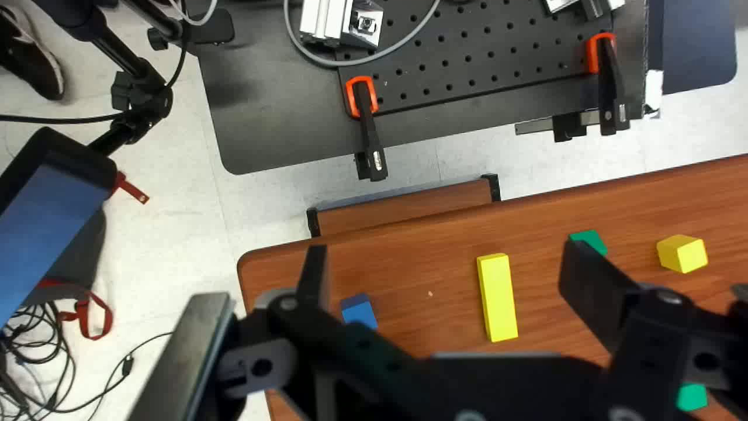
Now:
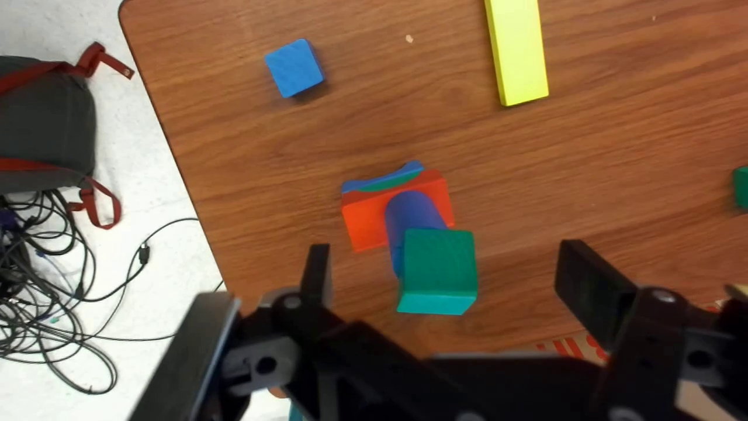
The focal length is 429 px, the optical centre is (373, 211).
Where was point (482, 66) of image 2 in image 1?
[475, 312]
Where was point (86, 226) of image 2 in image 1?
[73, 336]
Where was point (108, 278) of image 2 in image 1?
[86, 388]
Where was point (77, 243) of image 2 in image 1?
[60, 352]
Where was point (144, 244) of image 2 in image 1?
[129, 356]
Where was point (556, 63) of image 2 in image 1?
[522, 313]
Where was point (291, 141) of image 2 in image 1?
hidden
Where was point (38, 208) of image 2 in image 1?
[29, 316]
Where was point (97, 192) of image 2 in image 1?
[91, 303]
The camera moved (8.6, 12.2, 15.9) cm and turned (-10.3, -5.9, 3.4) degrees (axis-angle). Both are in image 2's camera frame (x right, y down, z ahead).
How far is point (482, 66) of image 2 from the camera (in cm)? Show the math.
Match in image 1: (475, 312)
Lens distortion: small
Without the rotation = (475, 312) rotated by (10.3, 5.9, -3.4) degrees = (524, 227)
Disparity in y = 227 - 66 = 161 px
Pixels from centre = 227 - 211 = 16 px
Depth = (focal length · move down - pixels from centre · move ahead) / disparity = (429 · 12.2 - 16 · 15.9) / 161 = (5233.8 - 254.4) / 161 = 4979.4 / 161 = 30.9 cm
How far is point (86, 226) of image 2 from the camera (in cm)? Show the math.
Match in image 1: (73, 336)
Lens distortion: small
Without the rotation = (73, 336) rotated by (10.3, 5.9, -3.4) degrees = (149, 265)
Disparity in x = 149 - 86 = 63 px
Pixels from centre = 149 - 373 = -224 px
Depth = (focal length · move right - pixels from centre · move ahead) / disparity = (429 · 8.6 - (-224) · 15.9) / 63 = (3689.4 - (-3561.6)) / 63 = 7251 / 63 = 115.1 cm
